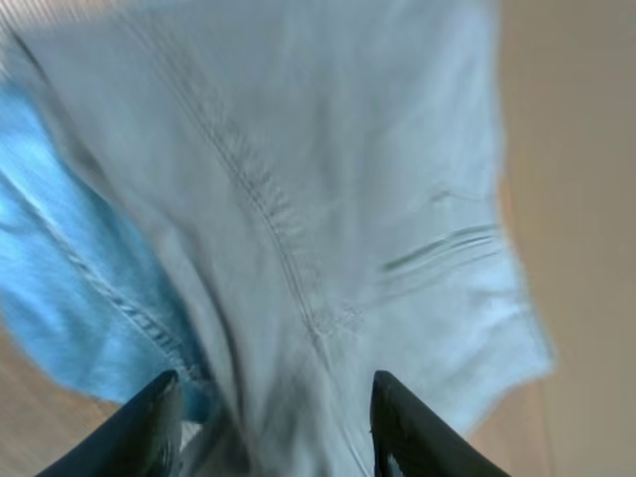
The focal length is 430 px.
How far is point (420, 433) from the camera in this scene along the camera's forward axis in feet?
0.221

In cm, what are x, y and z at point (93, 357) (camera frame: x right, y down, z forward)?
(-9.8, 5.2, 17.8)

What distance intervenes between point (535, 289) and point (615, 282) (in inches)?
3.22

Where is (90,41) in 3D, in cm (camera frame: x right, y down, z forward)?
(-9.5, -8.2, 17.1)

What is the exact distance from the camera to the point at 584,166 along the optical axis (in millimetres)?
396

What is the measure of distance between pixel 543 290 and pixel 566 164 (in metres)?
0.158

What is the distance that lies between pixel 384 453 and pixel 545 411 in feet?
2.054

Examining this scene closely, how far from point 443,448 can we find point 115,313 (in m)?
0.156

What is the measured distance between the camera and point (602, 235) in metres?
0.418

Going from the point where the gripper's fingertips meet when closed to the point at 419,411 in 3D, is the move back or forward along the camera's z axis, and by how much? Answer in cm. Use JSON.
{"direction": "back", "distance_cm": 2.0}

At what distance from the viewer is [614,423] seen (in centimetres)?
53.3

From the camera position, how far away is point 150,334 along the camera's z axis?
19.0cm

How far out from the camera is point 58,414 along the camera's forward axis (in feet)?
0.615

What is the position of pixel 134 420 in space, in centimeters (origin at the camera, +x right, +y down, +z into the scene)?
(-3.0, 3.0, 6.7)

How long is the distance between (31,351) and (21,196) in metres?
0.063

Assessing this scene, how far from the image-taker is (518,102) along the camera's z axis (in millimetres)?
404

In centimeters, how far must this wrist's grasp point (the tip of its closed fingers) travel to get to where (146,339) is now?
11.8

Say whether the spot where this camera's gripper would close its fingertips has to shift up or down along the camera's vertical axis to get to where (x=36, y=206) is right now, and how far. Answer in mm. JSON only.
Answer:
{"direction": "up", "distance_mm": 46}

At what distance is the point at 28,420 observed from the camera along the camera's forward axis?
0.179 m

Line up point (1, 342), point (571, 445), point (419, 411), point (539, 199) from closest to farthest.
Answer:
1. point (419, 411)
2. point (1, 342)
3. point (539, 199)
4. point (571, 445)

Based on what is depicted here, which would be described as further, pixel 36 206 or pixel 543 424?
pixel 543 424

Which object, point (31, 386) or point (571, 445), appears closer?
point (31, 386)

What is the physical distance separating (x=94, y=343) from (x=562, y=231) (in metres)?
0.433

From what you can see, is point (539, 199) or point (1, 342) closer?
point (1, 342)

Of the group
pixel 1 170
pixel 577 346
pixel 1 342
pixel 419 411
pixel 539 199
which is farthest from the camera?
pixel 577 346

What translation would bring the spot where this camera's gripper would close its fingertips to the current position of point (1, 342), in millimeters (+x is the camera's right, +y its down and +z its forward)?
(-124, 10, 74)

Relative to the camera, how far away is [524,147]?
42.4 cm
